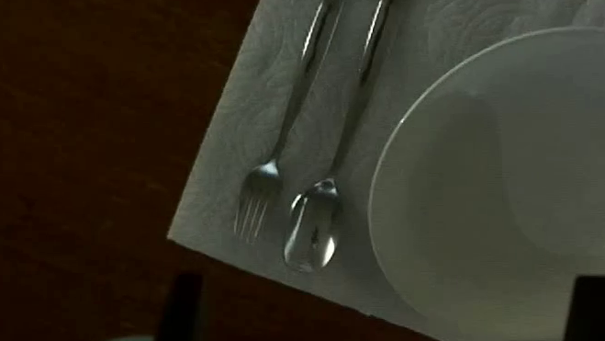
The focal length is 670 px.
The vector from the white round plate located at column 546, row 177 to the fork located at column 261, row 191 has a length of 19.2 centimeters.
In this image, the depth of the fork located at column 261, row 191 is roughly 45.2 centimeters.
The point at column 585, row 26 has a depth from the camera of 42.6 centimeters.
